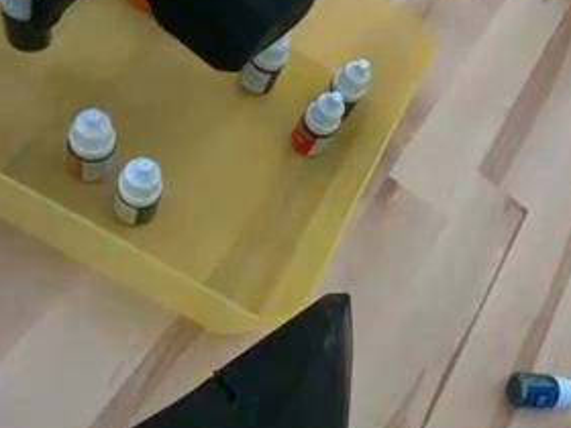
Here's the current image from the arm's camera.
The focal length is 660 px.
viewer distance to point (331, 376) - 9 centimeters
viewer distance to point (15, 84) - 34 centimeters
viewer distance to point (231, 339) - 32 centimeters
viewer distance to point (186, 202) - 34 centimeters
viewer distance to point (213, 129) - 36 centimeters
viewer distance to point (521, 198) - 40 centimeters
